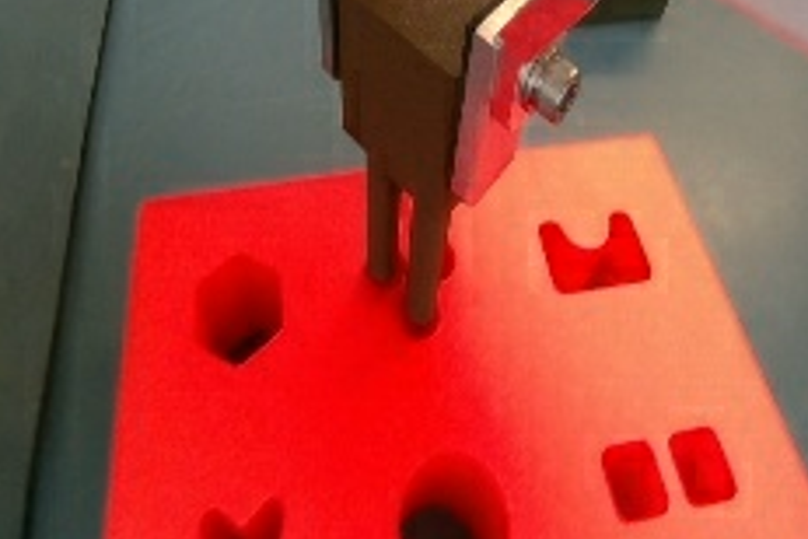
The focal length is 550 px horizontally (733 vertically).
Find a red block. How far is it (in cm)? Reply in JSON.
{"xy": [617, 456], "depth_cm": 19.2}
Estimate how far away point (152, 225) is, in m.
0.221
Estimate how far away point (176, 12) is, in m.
0.356
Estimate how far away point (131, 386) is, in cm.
19.0
